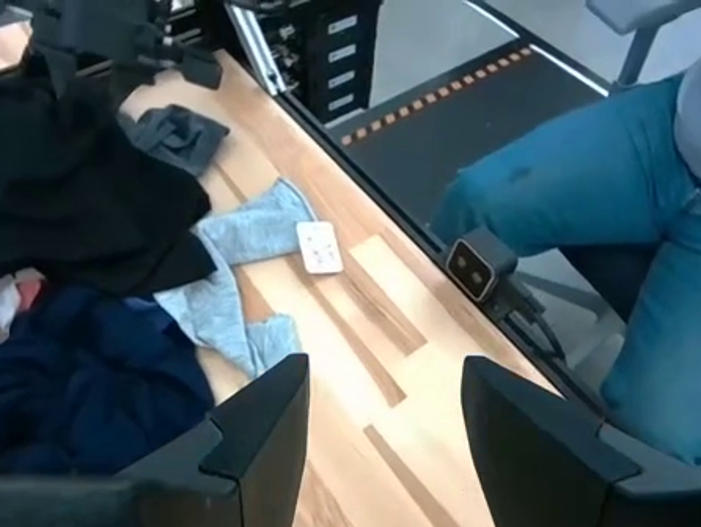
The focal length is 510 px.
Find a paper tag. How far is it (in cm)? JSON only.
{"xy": [316, 235], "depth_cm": 45.2}
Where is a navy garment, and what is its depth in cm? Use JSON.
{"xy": [58, 403], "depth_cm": 32.2}
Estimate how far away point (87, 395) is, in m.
0.328
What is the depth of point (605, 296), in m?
0.904
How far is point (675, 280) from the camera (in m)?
0.716
